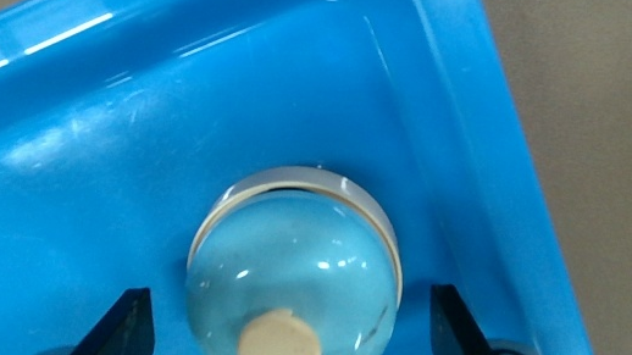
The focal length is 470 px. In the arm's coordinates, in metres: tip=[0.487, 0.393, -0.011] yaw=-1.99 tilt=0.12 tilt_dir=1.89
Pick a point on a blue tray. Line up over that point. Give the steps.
Blue tray: at (295, 60)
Where the gripper would land: (291, 294)
Error right in the image ≈ 0.004 m
Error up in the image ≈ 0.082 m
Image right, in the arm's axes = (cos(yaw), sin(yaw)) = (cos(-1.99), sin(-1.99)) = (-0.407, -0.913)
Image up, in the arm's axes = (-sin(yaw), cos(yaw)) = (0.913, -0.407)
Move = error right × image right + error up × image up = 0.004 × (-0.407, -0.913) + 0.082 × (0.913, -0.407) = (0.073, -0.037) m
New position = tip + move = (0.487, 0.393) + (0.073, -0.037) = (0.560, 0.356) m
Distance to move = √(0.073² + (-0.037)²) = 0.082 m
Lined up before moving (within 0.02 m)? 0.082 ≥ 0.02, so no
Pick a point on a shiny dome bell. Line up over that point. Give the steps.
Shiny dome bell: at (292, 299)
Where the gripper would land: (291, 294)
Error right in the image ≈ 0.007 m
Error up in the image ≈ 0.027 m
Image right, in the arm's axes = (cos(yaw), sin(yaw)) = (cos(-1.99), sin(-1.99)) = (-0.407, -0.913)
Image up, in the arm's axes = (-sin(yaw), cos(yaw)) = (0.913, -0.407)
Move = error right × image right + error up × image up = 0.007 × (-0.407, -0.913) + 0.027 × (0.913, -0.407) = (0.022, -0.017) m
New position = tip + move = (0.487, 0.393) + (0.022, -0.017) = (0.509, 0.376) m
Distance to move = √(0.022² + (-0.017)²) = 0.028 m
Lined up before moving (within 0.02 m)? 0.028 ≥ 0.02, so no
